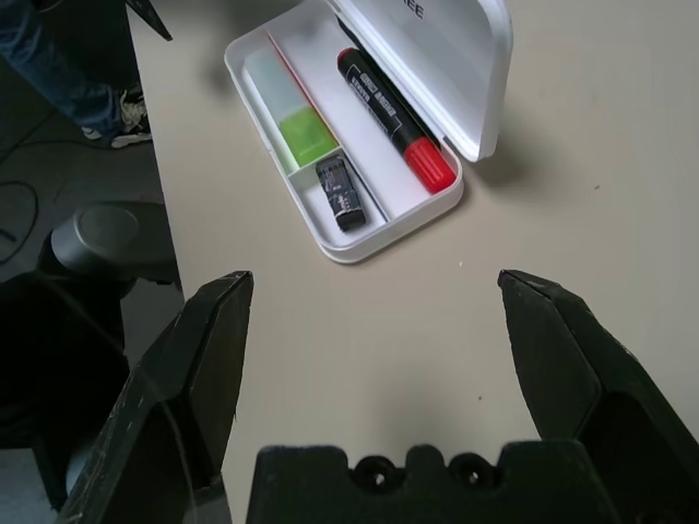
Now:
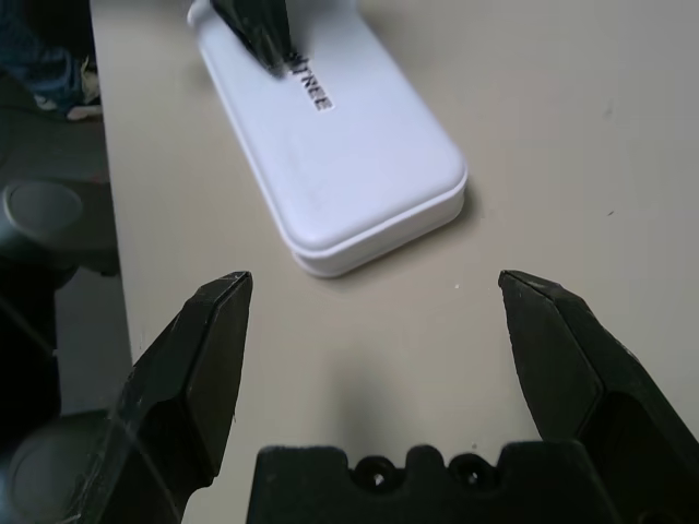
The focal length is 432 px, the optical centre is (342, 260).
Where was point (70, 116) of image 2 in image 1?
[114, 144]
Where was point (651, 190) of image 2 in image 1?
[634, 165]
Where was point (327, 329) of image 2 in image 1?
[354, 307]
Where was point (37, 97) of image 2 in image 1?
[84, 129]
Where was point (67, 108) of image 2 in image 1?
[111, 138]
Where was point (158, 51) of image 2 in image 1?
[196, 84]
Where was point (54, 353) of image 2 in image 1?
[124, 352]
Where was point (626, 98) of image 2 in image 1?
[610, 84]
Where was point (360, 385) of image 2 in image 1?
[385, 351]
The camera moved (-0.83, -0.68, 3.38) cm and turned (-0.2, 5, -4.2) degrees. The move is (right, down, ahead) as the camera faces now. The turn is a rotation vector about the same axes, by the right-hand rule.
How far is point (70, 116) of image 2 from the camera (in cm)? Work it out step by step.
Match in image 1: (114, 144)
Lens distortion: small
Without the rotation = (114, 144) rotated by (0.2, -5, 4.2) degrees = (73, 118)
Disparity in x = 73 - 70 = 3 px, too small to triangulate
Depth: about 133.0 cm
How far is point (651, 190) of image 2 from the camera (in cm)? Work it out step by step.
Match in image 1: (634, 165)
Lens distortion: small
Without the rotation = (634, 165) rotated by (0.2, -5, 4.2) degrees = (588, 188)
Disparity in x = 588 - 651 = -63 px
Pixels from centre = 588 - 342 = 246 px
Depth = (focal length * move right - pixels from centre * move ahead) / disparity = (432 * (-0.83) - 246 * 3.38) / (-63) = (-358.56 - 831.48) / (-63) = -1190.04 / (-63) = 18.9 cm
